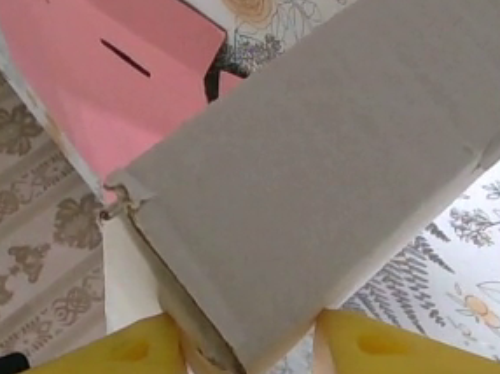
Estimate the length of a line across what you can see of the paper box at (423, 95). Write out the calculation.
Real size: about 3.0 cm
Opposite edges: (349, 8), (485, 167)
Size in pixels = sqrt((485 - 349)^2 + (167 - 8)^2) = 209 px
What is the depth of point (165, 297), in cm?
8.3
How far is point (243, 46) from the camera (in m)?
0.310
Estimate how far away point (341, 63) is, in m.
0.097
